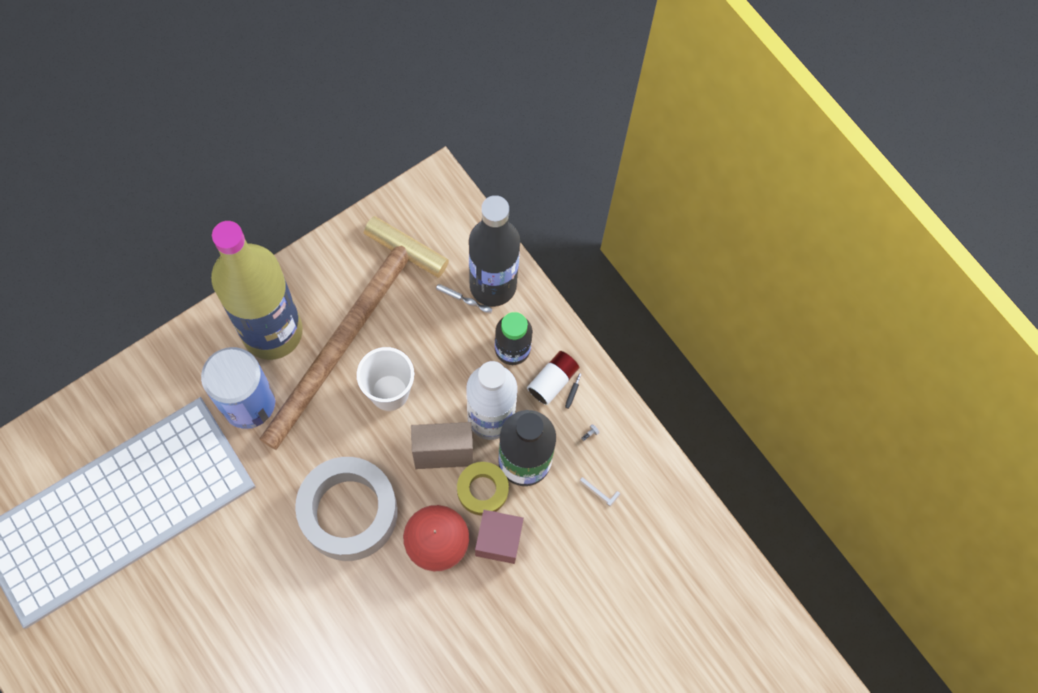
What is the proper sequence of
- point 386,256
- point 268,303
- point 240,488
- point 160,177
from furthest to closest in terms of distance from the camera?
point 160,177 > point 386,256 > point 240,488 > point 268,303

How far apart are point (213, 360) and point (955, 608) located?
1295mm

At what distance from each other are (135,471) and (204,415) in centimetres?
10.3

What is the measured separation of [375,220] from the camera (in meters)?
1.635

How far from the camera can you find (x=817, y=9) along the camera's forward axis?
2.788 metres

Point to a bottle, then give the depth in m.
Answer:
(494, 255), 1.486 m

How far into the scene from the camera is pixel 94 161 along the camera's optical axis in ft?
8.624

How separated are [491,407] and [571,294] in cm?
113.7

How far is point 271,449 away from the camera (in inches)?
61.65

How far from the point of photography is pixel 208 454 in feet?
5.076

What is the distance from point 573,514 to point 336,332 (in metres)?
0.362

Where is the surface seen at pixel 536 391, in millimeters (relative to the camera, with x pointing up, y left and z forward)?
(-54, -21, 1566)

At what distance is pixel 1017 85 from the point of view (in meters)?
2.744

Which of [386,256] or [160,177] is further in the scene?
[160,177]

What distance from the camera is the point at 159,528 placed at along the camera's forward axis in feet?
4.971

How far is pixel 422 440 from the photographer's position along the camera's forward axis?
1.482 meters

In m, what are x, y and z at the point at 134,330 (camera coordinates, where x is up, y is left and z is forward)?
(0.031, 0.743, 2.520)

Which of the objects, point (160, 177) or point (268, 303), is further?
point (160, 177)
